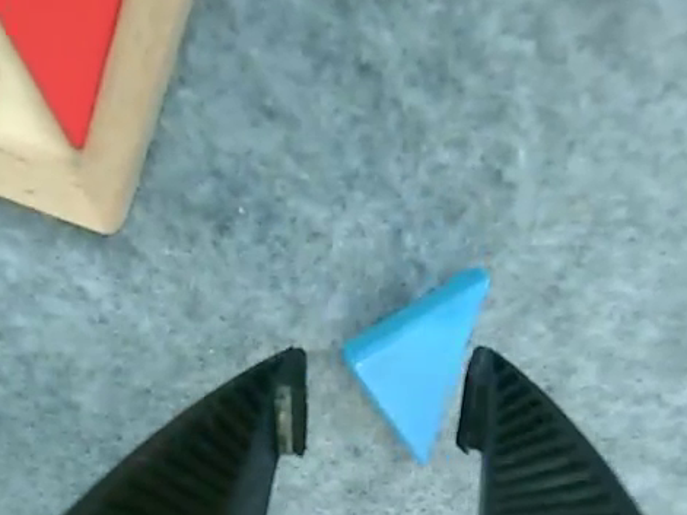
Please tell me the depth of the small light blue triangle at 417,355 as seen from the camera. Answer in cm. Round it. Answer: 14
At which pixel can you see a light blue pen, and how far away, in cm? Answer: Not in the image.
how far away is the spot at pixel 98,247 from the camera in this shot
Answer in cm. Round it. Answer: 14
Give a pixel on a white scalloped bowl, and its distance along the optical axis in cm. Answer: No white scalloped bowl in this image.
